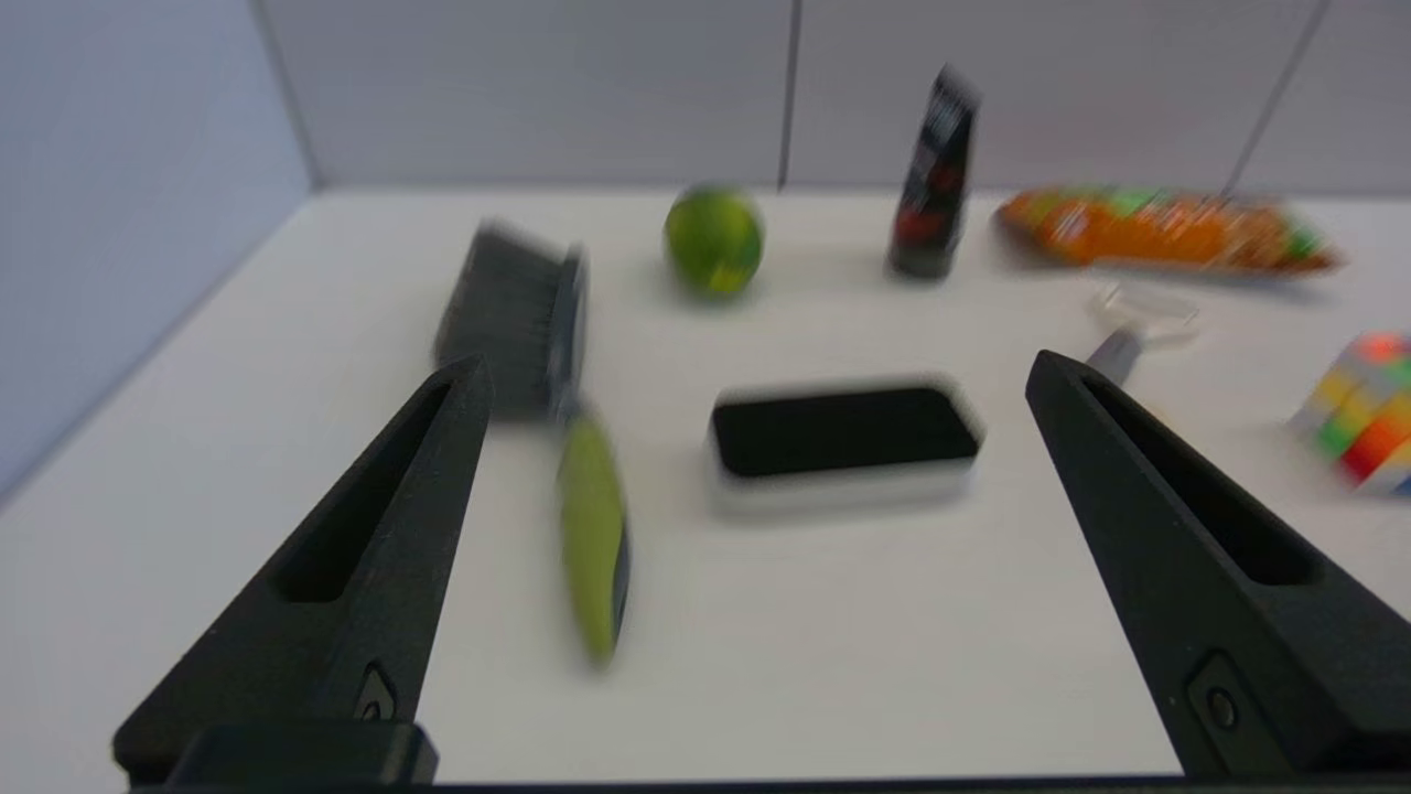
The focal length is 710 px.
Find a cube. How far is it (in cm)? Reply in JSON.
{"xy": [1354, 415], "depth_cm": 36.0}
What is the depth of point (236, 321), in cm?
45.9
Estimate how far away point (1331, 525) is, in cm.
34.0
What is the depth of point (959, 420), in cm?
34.6
